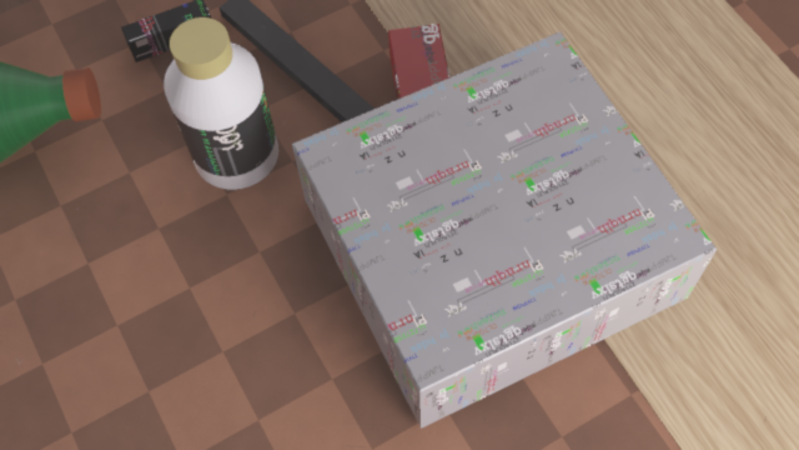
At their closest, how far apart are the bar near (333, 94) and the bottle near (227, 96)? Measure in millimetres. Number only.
34

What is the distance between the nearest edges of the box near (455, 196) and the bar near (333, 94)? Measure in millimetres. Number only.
23

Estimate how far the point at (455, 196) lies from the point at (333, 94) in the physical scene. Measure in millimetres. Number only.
137

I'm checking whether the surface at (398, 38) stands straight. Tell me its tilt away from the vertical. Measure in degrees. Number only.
90

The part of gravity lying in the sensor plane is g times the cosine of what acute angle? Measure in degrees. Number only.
62

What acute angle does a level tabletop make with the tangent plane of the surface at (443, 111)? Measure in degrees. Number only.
0

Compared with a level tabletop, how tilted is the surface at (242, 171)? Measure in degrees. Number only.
89

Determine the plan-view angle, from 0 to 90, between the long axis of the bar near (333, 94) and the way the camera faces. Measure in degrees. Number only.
41

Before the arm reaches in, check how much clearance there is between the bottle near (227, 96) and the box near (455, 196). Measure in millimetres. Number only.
30

